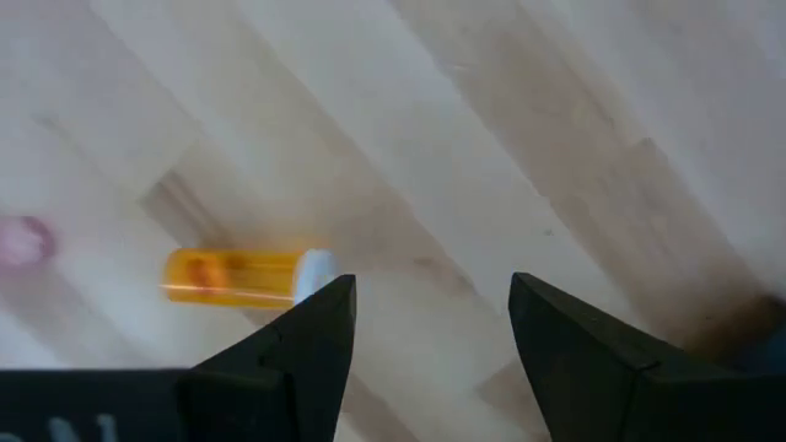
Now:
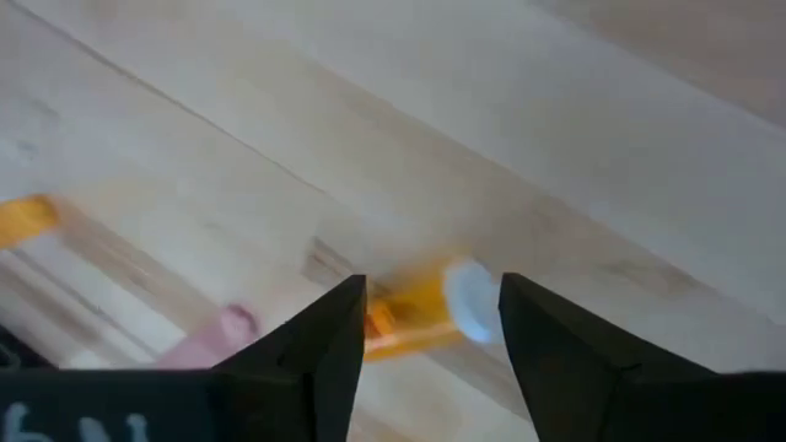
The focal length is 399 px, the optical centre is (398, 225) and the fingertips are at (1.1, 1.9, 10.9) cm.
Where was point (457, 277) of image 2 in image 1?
[312, 257]
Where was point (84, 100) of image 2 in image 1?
out of view
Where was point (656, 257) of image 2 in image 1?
[457, 266]
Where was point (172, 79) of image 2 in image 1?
out of view
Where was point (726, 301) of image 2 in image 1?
[485, 307]
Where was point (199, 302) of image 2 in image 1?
out of view
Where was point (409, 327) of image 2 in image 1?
[242, 285]
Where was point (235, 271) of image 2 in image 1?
[55, 183]
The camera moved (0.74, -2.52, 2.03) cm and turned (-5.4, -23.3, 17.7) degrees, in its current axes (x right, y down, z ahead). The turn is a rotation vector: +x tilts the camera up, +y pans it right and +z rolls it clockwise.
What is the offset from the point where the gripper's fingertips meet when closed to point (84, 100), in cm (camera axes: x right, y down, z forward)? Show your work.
Match in image 1: out of view, so can't triangulate
Depth ≈ 18.4 cm
Right of the camera ≈ -14.7 cm
Down from the camera ≈ -5.9 cm
Offset = (right, down, depth) - fingertips = (-14.7, -5.9, 18.4) - (1.1, 1.9, 10.9) = (-15.8, -7.8, 7.5) cm
Between the fingers? no
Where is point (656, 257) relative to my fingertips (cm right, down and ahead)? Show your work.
Match in image 1: (457, 266)
Lens distortion: small
Without the rotation = (457, 266) rotated by (5.4, 23.3, -17.7) degrees = (647, 181)
Shift in y = 181 - 257 = -76 px
Pixels from centre = 181 - 225 = -44 px
Depth = (focal length × move down - pixels from centre × move ahead) / shift = (399 × (-2.52) - (-44) × 2.03) / (-76) = (-1005.48 - (-89.32)) / (-76) = -916.16 / (-76) = 12.1 cm
Right of the camera = (x - centre x) × depth / focal length = (656 - 398) × 12.1 / 399 = 7.8 cm
Down from the camera = (y - centre y) × depth / focal length = (257 - 225) × 12.1 / 399 = 1.0 cm
Offset = (right, down, depth) - fingertips = (7.8, 1.0, 12.1) - (1.1, 1.9, 10.9) = (6.7, -0.9, 1.2) cm
Between the fingers? no
